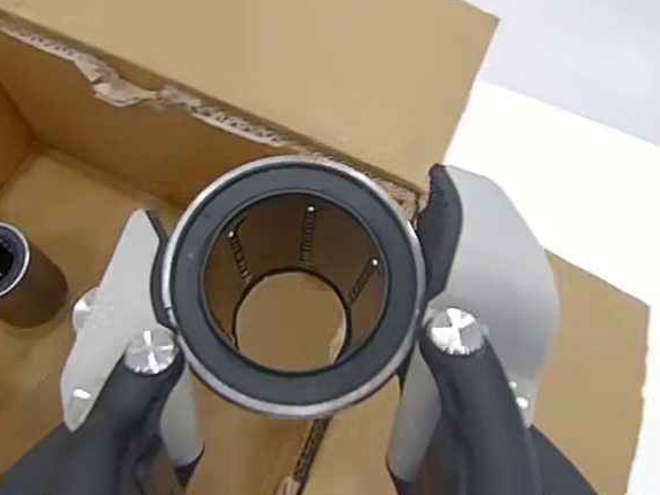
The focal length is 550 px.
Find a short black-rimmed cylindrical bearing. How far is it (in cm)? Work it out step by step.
Position in the image: (284, 212)
Edges: (242, 166), (349, 405)
Span in pixels = sqrt((349 - 242)^2 + (405 - 166)^2) = 262 px
Real span: about 5.0 cm
Distance = focal length * real span / span in pixels = 550 * 5.0 / 262 = 10.5 cm
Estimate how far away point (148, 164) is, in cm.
37.2
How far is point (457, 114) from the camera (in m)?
0.275
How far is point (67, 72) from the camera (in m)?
0.307
